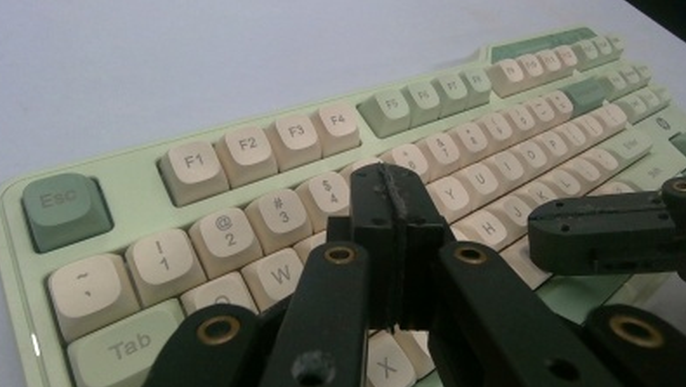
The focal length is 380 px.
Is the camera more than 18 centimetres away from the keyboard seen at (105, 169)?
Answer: No
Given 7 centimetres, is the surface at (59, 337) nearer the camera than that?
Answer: No
